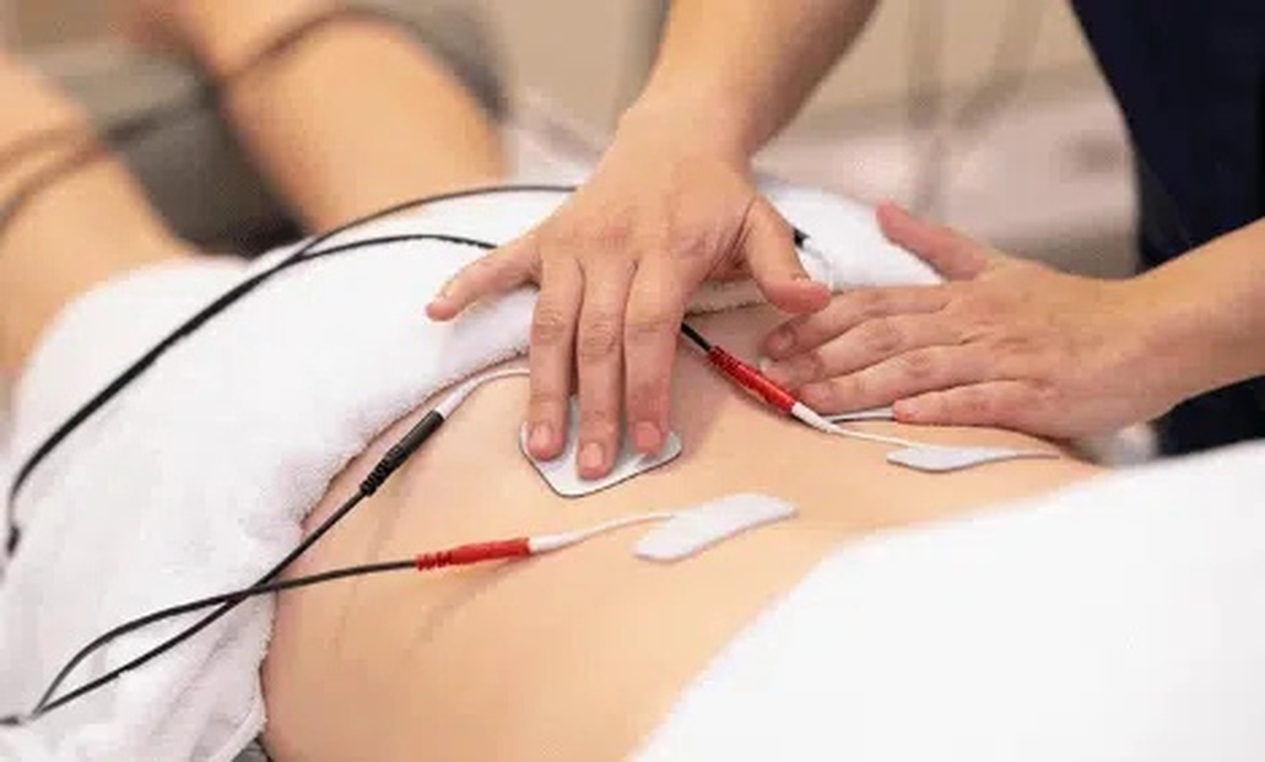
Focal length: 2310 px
the red electrode connector at [752, 379] est. width - 0.8 centimetres
the red electrode connector at [752, 379] len - 3.9 centimetres
